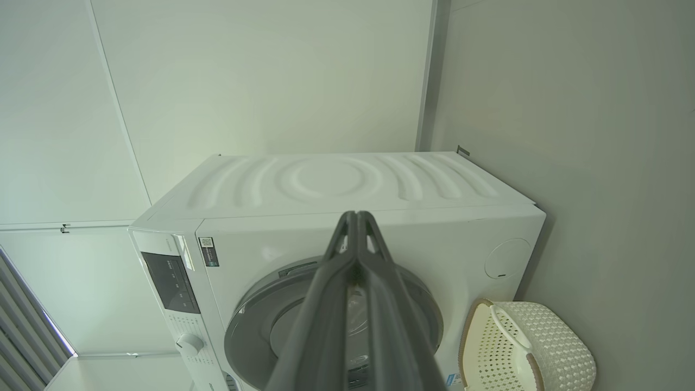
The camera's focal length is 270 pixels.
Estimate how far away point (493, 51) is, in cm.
74.0
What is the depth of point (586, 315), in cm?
48.2
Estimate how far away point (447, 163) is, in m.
0.856
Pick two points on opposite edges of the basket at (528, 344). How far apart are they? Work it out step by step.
True span ≈ 25.8 cm
Endpoints: (460, 344), (583, 344)
Span in the image = 583 − 460 = 123 px
